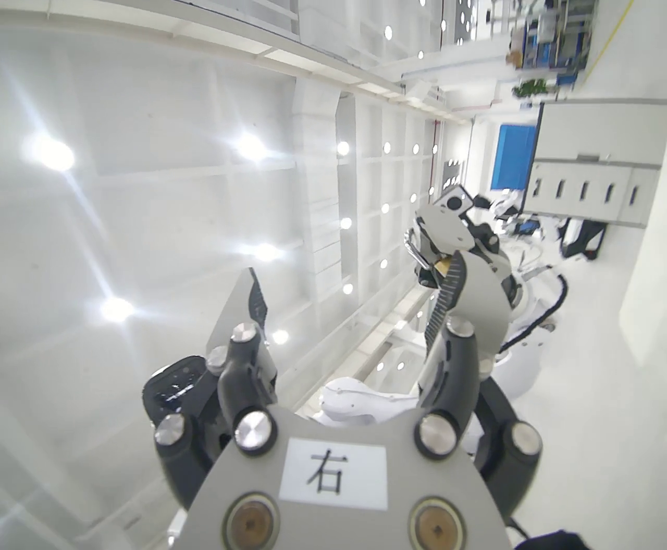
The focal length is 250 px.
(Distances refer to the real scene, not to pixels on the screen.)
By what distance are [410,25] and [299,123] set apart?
3.84 meters

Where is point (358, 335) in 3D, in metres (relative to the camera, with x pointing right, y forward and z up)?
(0.505, 5.395, -1.721)

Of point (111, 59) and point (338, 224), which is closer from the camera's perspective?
point (111, 59)

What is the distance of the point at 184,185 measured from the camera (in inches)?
104.16

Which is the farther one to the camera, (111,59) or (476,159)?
(476,159)

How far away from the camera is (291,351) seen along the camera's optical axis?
4.23 m

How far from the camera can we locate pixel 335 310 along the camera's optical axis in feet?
15.95

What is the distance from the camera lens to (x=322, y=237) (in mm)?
4202

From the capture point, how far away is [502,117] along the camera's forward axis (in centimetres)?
522.5

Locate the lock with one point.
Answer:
(440, 266)

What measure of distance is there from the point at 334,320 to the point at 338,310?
21.1cm

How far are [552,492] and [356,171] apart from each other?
4.68 m

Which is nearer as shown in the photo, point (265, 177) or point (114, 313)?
point (114, 313)

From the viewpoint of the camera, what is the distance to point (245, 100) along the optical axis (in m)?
3.02

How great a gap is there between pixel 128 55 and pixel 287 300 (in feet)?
11.28

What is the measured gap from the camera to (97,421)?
2305 mm

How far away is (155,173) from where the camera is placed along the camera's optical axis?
2.30m

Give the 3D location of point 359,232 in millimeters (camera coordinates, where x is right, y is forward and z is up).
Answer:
(481, 4967, 493)
